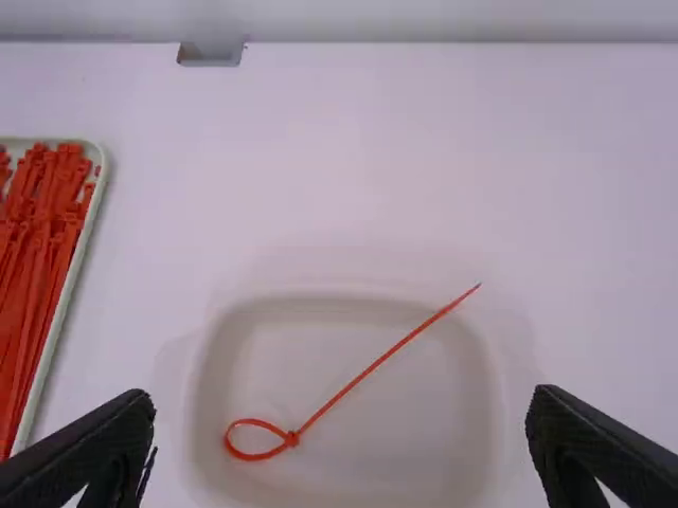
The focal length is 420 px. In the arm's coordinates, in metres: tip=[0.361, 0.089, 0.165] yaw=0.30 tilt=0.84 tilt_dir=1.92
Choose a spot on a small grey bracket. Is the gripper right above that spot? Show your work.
Small grey bracket: pixel (212, 53)
Where the gripper would land: (361, 422)
Gap right in the image ≈ -0.142 m
Gap up in the image ≈ 0.345 m
Image right, in the arm's axes = (cos(yaw), sin(yaw)) = (cos(0.30), sin(0.30)) = (0.955, 0.296)
Image up, in the arm's axes = (-sin(yaw), cos(yaw)) = (-0.296, 0.955)
Move = gap right · image right + gap up · image up = -0.142 · (0.955, 0.296) + 0.345 · (-0.296, 0.955) = (-0.238, 0.287) m
Goal = tip + move = (0.361, 0.089) + (-0.238, 0.287) = (0.123, 0.376) m
Distance to move = √((-0.238)² + 0.287²) = 0.373 m
Lined up (within 0.02 m)? 0.373 ≥ 0.02, so no
